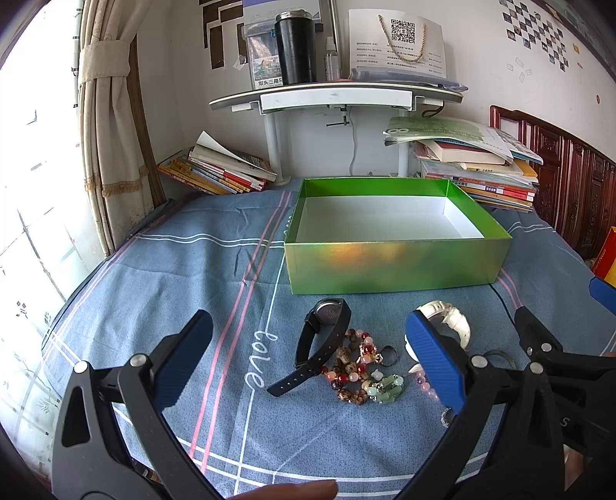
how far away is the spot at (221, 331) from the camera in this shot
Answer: Around 237 mm
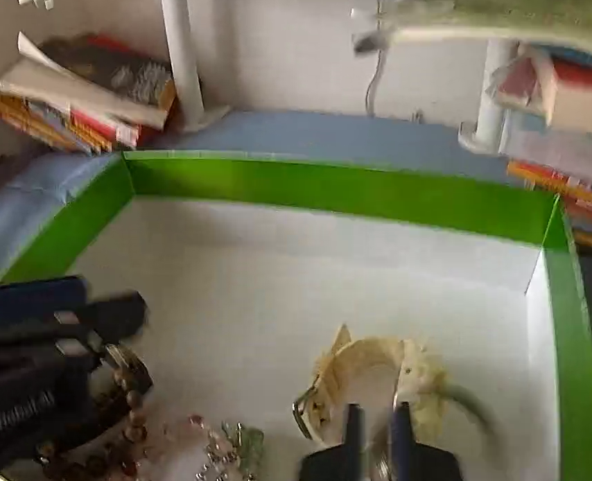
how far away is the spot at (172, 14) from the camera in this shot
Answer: Around 424 mm
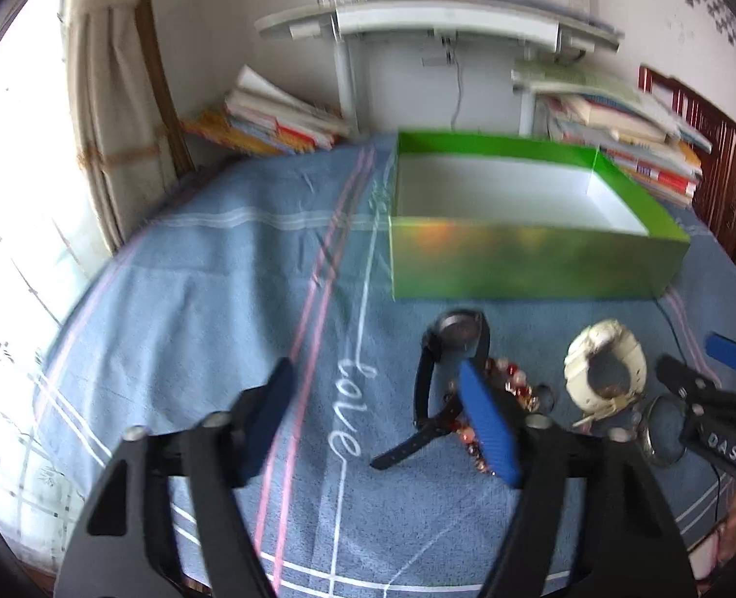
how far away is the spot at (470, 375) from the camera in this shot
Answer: Around 104 mm
